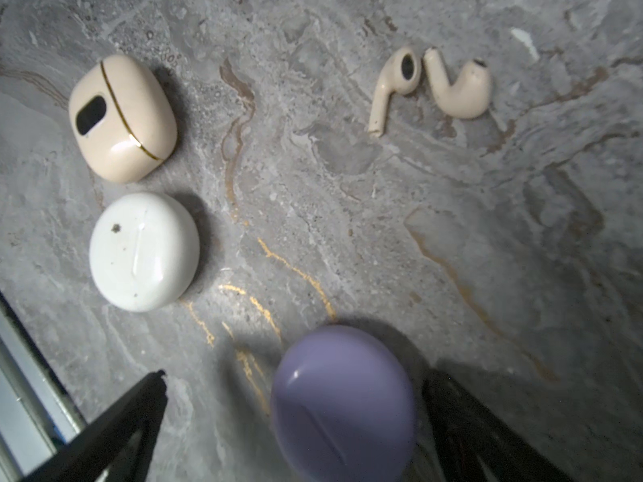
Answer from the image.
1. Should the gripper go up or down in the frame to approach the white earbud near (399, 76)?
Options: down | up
up
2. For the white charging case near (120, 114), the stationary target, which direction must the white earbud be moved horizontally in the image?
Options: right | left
left
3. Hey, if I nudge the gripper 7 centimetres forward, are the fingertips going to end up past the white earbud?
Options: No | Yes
Yes
